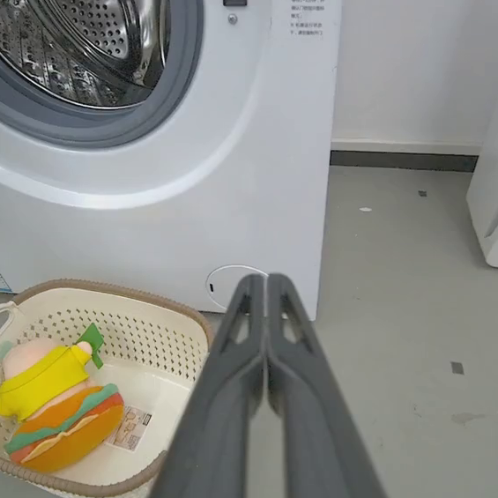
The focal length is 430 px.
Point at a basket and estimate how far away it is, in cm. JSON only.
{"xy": [155, 330], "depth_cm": 60.5}
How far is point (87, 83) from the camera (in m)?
0.755
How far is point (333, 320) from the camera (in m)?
0.726
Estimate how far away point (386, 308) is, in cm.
73.9
